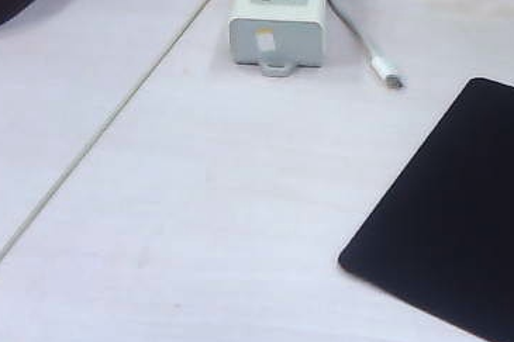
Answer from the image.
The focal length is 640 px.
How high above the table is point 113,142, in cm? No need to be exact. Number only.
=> 0
